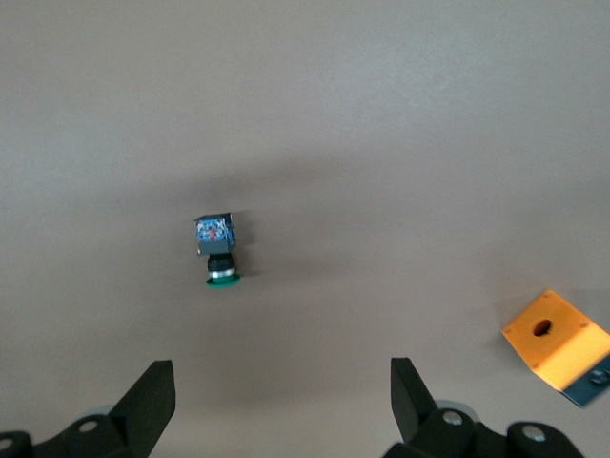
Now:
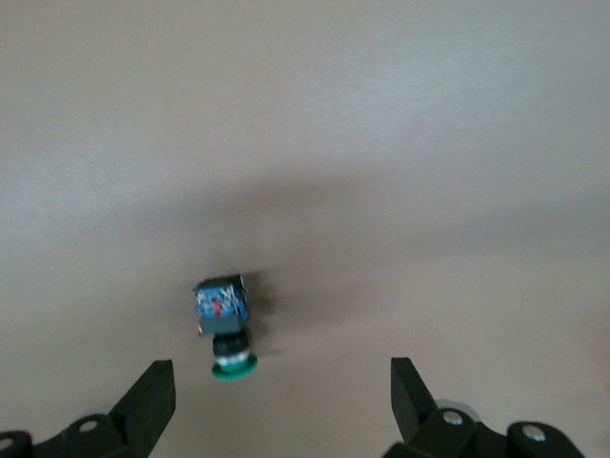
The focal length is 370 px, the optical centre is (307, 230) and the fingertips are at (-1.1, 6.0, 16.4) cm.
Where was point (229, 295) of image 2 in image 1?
[221, 225]
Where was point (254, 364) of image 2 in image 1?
[238, 280]
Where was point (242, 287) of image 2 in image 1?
[231, 222]
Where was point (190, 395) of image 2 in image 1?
[189, 305]
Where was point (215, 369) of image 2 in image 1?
[209, 281]
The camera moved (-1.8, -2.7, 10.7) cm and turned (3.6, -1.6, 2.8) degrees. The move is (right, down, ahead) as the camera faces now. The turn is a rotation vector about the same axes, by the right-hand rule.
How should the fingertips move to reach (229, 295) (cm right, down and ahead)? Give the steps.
Match in image 1: (221, 225)
Lens distortion: small
Without the rotation = (221, 225) rotated by (-3.6, 1.6, -2.8) degrees = (232, 252)
Shift in y = 252 − 295 = -43 px
Pixels from centre = 252 − 230 = 22 px
Depth = (focal length × move down − pixels from centre × move ahead) / shift = (370 × (-2.7) − 22 × 10.7) / (-43) = (-999 − 235.4) / (-43) = -1234.4 / (-43) = 28.7 cm
Right of the camera = (x − centre x) × depth / focal length = (229 − 307) × 28.7 / 370 = -6.1 cm
Down from the camera = (y − centre y) × depth / focal length = (295 − 230) × 28.7 / 370 = 5.0 cm
From the fingertips = (right, down, depth) − fingertips = (-6.1, 5.0, 28.7) − (-1.1, 6.0, 16.4) = (-5.0, -1.0, 12.3) cm
Between the fingers? no
